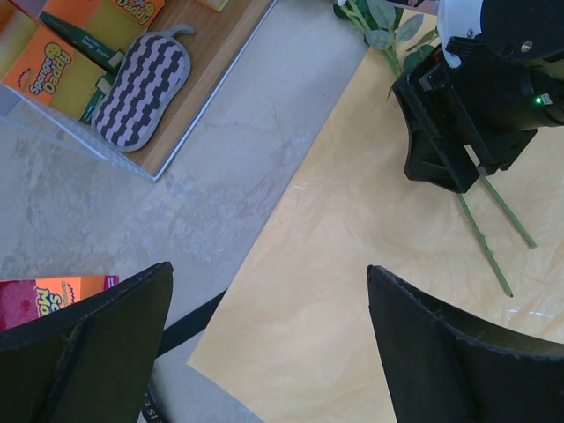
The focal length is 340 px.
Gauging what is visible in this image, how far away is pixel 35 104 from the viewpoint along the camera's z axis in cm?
37.8

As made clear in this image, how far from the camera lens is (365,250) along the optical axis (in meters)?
0.36

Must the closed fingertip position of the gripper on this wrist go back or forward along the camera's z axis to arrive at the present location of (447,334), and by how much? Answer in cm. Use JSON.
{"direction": "back", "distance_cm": 7.1}

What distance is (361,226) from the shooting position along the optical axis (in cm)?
36.7

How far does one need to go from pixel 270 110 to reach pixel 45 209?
1.087 feet

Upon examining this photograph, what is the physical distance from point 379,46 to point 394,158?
118mm

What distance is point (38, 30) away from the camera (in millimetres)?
339

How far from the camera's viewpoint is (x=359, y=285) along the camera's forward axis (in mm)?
358

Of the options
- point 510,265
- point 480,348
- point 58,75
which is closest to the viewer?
point 480,348

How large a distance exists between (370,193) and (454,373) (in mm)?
307

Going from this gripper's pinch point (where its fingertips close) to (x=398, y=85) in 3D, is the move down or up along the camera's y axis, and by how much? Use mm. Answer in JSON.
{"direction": "up", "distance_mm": 113}

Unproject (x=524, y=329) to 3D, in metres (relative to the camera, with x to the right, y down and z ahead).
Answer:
(0.227, 0.110, 0.324)

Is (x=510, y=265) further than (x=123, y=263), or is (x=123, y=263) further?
(x=123, y=263)

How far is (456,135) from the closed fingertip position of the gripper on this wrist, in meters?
0.18

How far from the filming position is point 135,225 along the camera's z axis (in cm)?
42.7

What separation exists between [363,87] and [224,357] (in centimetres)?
33.8

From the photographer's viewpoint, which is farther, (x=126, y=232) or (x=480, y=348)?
(x=126, y=232)

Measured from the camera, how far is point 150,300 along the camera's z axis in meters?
0.12

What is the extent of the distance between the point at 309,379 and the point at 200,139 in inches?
11.90

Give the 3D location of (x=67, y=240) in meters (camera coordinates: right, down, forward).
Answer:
(-0.288, 0.034, 0.444)

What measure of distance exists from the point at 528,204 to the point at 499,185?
32 mm

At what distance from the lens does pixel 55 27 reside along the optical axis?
1.264 ft

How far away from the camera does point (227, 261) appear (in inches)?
15.61

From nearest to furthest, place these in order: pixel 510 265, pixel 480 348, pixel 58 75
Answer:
pixel 480 348 → pixel 510 265 → pixel 58 75

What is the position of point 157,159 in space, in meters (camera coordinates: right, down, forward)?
(-0.160, -0.068, 0.420)

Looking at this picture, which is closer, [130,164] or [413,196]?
[413,196]

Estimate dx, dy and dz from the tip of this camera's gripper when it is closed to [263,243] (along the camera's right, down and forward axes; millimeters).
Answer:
(-19, 8, 236)
